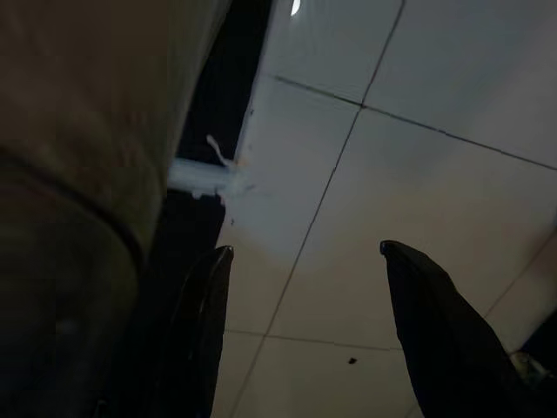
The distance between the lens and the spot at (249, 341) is 808 millimetres.
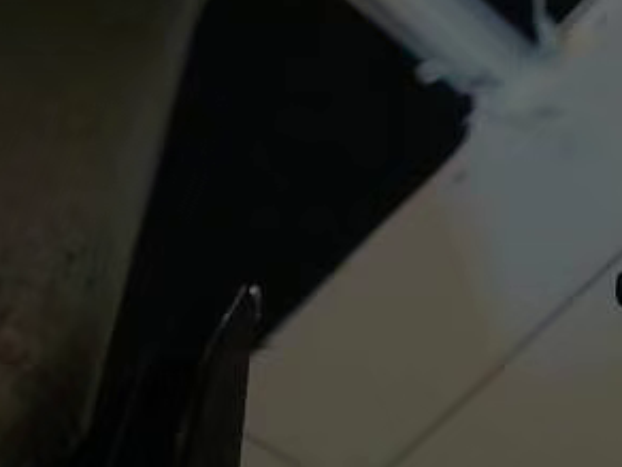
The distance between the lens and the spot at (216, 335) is 88 millimetres.
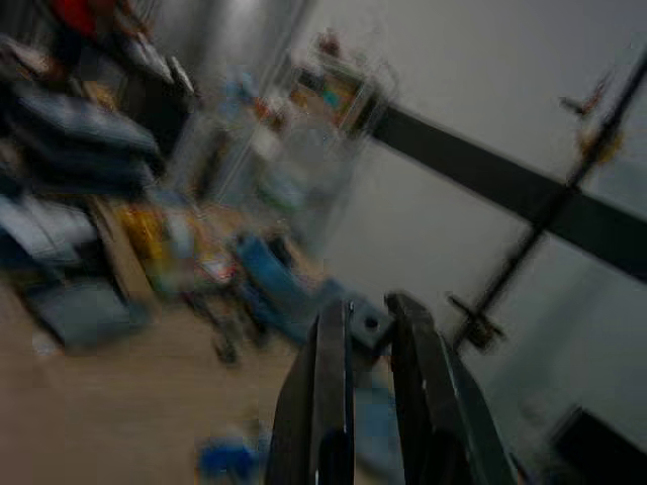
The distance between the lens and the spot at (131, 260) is 441 millimetres.
